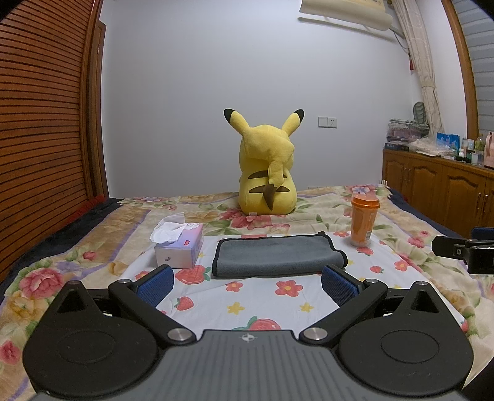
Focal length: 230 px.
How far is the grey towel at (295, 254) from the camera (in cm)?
52.8
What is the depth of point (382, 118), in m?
1.752
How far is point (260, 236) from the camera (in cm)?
67.5
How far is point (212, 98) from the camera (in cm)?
166.2
